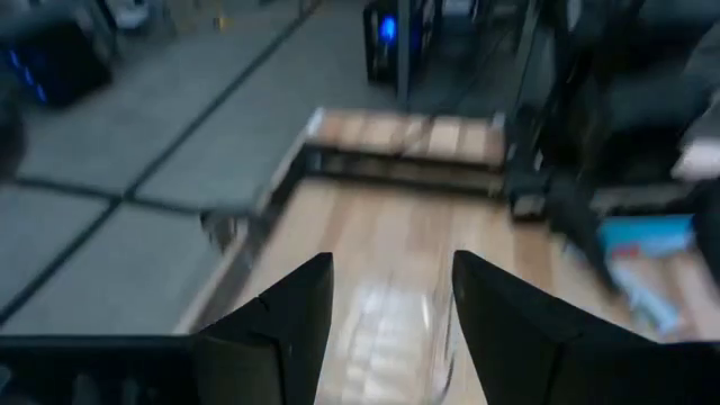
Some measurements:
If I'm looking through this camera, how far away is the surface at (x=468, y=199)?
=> around 50.7 cm
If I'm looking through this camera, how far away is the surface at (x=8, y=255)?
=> around 164.0 cm
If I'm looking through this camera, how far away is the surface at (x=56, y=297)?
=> around 146.4 cm
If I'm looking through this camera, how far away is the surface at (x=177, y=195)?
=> around 183.9 cm
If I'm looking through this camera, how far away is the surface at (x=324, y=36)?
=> around 305.0 cm
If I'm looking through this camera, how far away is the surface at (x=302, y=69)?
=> around 267.8 cm
